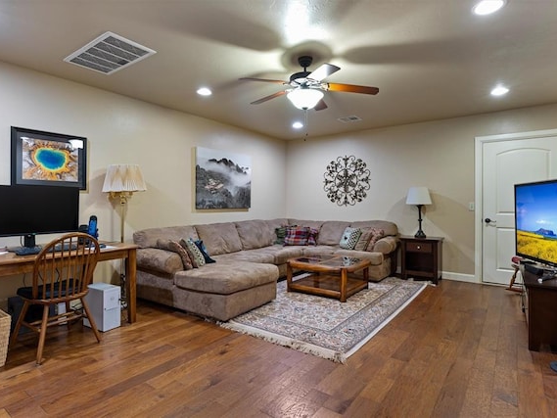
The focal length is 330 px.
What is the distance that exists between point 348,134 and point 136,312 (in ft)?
14.7

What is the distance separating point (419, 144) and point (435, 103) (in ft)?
3.76

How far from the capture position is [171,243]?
3505 mm

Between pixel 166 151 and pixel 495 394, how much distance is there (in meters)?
4.16

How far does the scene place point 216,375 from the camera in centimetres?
218

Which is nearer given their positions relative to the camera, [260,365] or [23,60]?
[260,365]

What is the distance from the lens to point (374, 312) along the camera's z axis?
3.40 metres

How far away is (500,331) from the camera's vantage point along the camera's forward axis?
3.00 meters

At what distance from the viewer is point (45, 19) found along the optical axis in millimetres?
2263

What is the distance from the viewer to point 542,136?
4.38 metres

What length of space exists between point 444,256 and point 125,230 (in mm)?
4566

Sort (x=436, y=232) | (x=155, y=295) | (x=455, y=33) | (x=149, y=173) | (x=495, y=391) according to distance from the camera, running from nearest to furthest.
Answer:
1. (x=495, y=391)
2. (x=455, y=33)
3. (x=155, y=295)
4. (x=149, y=173)
5. (x=436, y=232)

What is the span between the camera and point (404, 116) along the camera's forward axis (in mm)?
4923

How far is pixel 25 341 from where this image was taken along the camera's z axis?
267 centimetres

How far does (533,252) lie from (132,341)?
3.57m

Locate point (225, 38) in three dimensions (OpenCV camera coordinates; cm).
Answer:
(-42, -134, 256)

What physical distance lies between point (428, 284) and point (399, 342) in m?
2.26

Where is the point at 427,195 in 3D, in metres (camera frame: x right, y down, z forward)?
(2.25, -0.21, 5.03)

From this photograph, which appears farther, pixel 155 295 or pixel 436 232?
pixel 436 232

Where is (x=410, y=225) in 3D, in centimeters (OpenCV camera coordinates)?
(215, 27, 541)

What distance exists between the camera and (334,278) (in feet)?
15.2

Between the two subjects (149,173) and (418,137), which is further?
(418,137)

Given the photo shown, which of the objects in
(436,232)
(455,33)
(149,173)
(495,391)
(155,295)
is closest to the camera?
(495,391)
